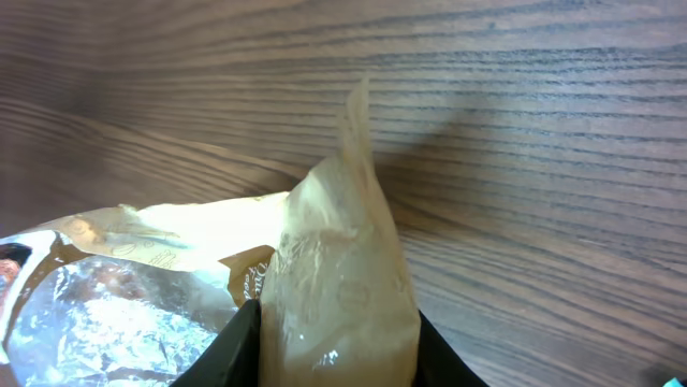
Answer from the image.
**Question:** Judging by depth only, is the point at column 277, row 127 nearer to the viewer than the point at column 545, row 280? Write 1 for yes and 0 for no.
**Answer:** 0

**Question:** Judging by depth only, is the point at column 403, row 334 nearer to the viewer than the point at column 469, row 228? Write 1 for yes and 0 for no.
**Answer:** 1

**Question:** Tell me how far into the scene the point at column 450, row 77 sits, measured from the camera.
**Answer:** About 194 mm

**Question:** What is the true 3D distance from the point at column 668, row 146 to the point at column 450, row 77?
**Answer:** About 108 mm

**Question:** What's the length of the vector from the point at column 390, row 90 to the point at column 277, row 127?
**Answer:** About 80 mm

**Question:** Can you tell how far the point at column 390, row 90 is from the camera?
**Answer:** About 207 mm

